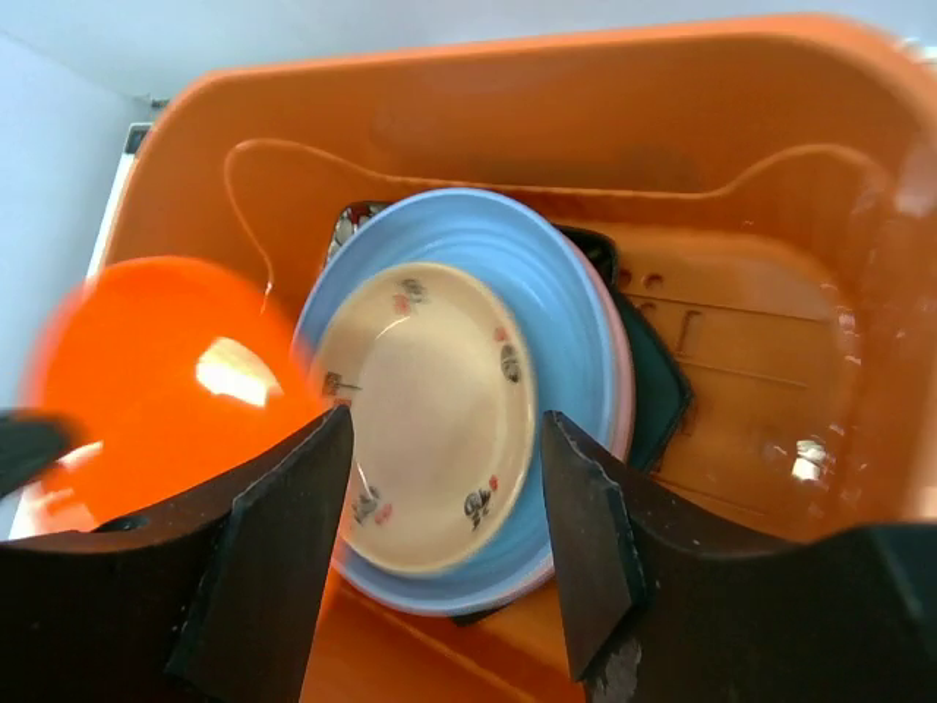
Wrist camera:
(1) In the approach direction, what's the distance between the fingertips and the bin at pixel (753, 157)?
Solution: ~117 millimeters
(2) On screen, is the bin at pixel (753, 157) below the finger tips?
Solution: no
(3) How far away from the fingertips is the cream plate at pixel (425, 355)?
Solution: ~148 millimeters
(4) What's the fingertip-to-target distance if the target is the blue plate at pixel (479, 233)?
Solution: ~152 millimeters
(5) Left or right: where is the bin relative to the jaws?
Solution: right
